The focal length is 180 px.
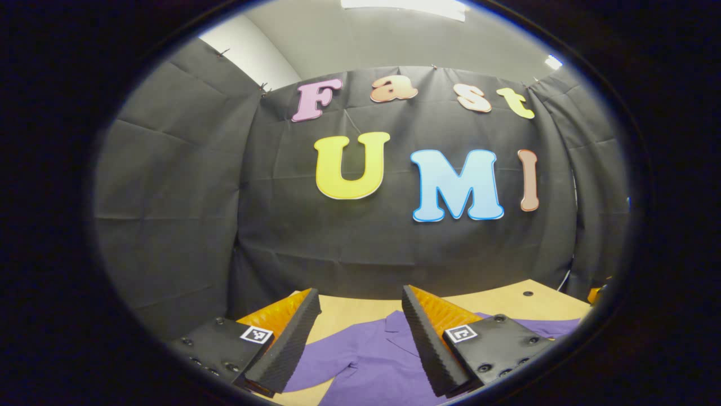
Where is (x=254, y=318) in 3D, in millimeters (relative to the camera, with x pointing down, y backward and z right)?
(85, -83, -71)

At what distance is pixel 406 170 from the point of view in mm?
733

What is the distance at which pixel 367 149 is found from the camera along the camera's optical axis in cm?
79.2

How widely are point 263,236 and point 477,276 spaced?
106.2cm

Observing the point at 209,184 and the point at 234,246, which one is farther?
the point at 234,246

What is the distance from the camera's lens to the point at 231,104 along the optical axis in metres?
0.763

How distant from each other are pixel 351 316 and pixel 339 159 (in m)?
0.753

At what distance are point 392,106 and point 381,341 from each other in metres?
1.129

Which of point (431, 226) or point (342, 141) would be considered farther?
point (342, 141)

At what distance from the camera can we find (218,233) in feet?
2.448

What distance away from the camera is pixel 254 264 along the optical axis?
0.832 metres

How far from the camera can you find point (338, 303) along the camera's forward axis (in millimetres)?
634

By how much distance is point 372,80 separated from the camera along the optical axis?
0.861m

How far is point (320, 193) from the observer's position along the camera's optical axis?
2.627 feet

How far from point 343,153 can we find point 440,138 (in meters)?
0.460

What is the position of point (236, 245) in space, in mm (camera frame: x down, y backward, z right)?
(254, -865, -734)

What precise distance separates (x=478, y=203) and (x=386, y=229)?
409 millimetres

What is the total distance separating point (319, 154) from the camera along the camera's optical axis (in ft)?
2.756

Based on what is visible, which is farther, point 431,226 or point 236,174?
point 236,174

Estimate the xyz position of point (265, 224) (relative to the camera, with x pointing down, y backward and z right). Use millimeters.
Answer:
(103, -841, -494)

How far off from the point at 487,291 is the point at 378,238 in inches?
24.16
